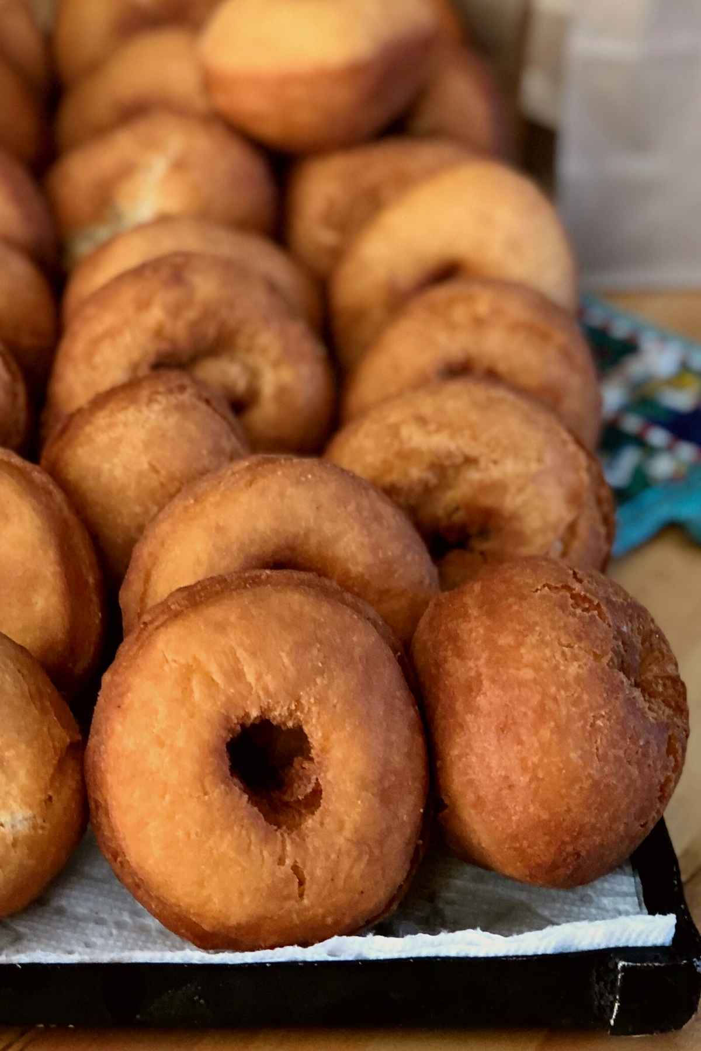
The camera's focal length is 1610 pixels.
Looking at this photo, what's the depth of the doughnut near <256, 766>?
39.6 cm

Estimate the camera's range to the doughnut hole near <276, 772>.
39.4 cm

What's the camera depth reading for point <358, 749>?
37.2 cm

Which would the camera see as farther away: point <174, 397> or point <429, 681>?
Point <174, 397>

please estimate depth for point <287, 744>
39.4 cm

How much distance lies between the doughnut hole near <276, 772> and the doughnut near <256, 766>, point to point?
0.5 cm

